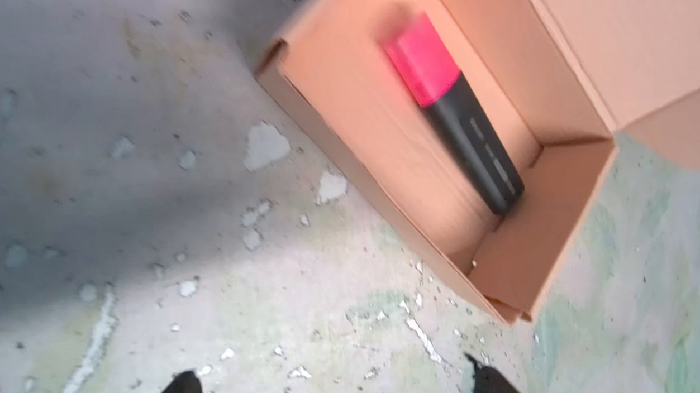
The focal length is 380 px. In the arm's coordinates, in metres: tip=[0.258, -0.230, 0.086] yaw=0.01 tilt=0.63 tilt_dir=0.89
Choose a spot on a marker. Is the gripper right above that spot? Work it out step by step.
Marker: pixel (418, 52)
Going straight down, the gripper lands at: (265, 286)
Error right in the picture ≈ 0.067 m
Error up in the picture ≈ 0.097 m
Picture right, in the arm's axes = (cos(yaw), sin(yaw)) = (cos(0.01), sin(0.01)) = (1.000, 0.010)
Picture up, in the arm's axes = (-sin(yaw), cos(yaw)) = (-0.010, 1.000)
Move = error right · picture right + error up · picture up = 0.067 · (1.000, 0.010) + 0.097 · (-0.010, 1.000) = (0.066, 0.098) m
Target = tip + move = (0.258, -0.230) + (0.066, 0.098) = (0.324, -0.132) m
Distance to move = √(0.066² + 0.098²) = 0.118 m
Lined up (within 0.02 m)? 0.118 ≥ 0.02, so no
